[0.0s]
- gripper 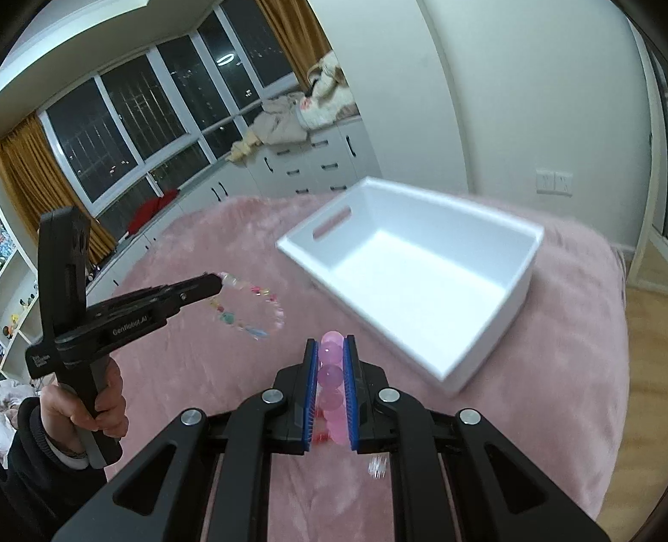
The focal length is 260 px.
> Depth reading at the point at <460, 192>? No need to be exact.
Roughly 3 feet.
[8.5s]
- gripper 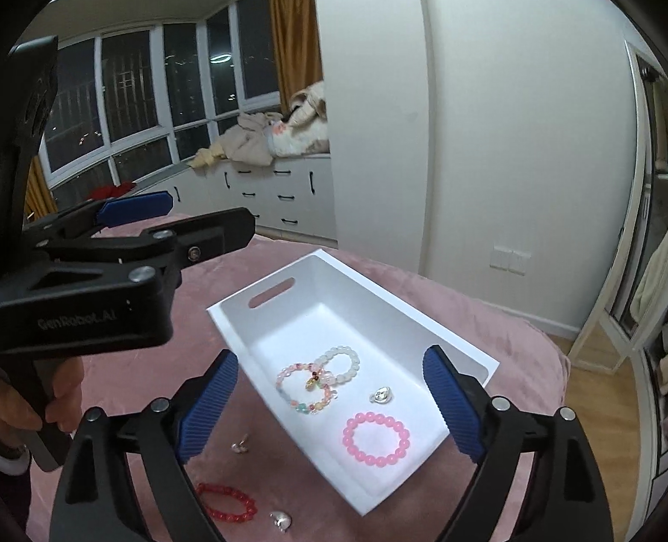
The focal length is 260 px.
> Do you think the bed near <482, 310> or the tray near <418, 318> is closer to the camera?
The tray.
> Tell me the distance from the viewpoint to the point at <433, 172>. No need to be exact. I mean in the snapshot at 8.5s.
Roughly 3 feet.
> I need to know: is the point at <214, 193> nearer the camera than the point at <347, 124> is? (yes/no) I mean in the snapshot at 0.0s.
No.
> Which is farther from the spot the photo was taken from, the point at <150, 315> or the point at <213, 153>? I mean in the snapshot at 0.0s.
The point at <213, 153>.
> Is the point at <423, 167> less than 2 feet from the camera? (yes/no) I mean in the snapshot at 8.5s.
No.
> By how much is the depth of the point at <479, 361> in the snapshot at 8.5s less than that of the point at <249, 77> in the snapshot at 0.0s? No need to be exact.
6 feet.
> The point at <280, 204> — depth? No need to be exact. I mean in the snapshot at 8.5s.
Roughly 5 feet.
